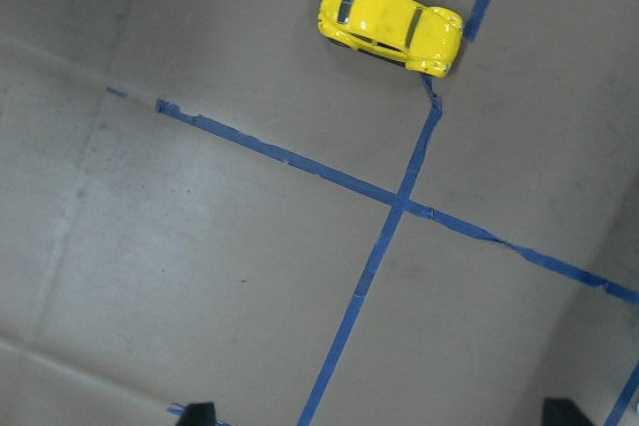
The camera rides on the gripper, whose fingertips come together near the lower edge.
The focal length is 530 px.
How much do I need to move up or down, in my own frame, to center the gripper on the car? 7.1 inches up
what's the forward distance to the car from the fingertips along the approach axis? 9.2 inches
